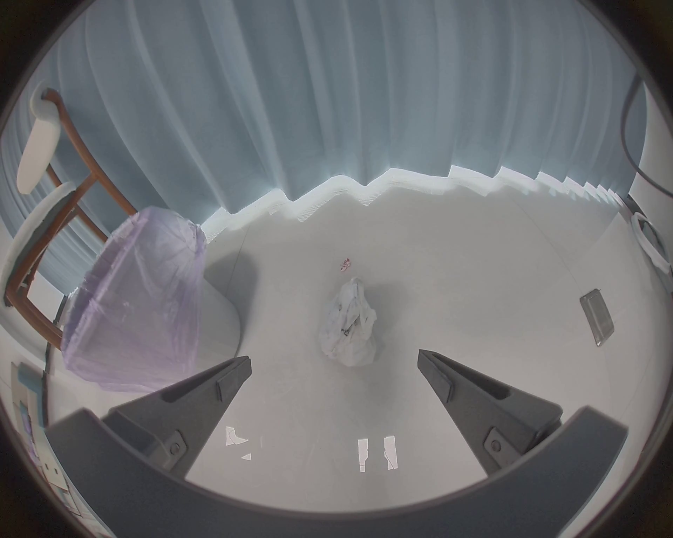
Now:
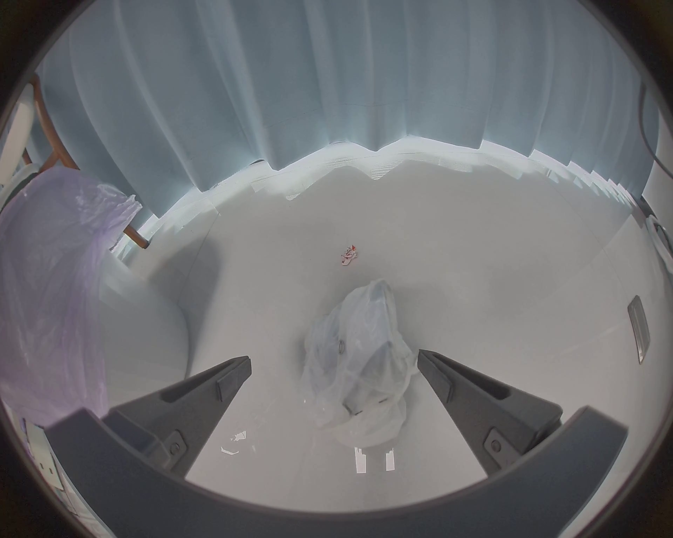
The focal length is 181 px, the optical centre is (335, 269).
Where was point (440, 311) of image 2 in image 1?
[400, 296]
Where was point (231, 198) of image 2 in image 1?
[255, 220]
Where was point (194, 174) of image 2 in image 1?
[225, 200]
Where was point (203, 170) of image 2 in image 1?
[233, 197]
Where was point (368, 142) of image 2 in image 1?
[359, 178]
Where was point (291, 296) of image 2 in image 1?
[310, 290]
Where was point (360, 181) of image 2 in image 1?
[354, 210]
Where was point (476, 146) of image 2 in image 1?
[446, 175]
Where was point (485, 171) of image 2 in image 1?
[452, 194]
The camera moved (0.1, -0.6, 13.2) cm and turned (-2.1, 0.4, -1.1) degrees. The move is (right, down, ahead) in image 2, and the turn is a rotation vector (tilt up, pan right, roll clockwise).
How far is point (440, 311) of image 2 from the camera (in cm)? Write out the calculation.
Same point in image 1: (400, 296)
Lens distortion: too large to triangulate
Depth ≈ 16.3 cm
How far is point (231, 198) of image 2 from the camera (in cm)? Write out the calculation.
Same point in image 1: (255, 220)
Lens distortion: too large to triangulate
Depth ≈ 38.2 cm
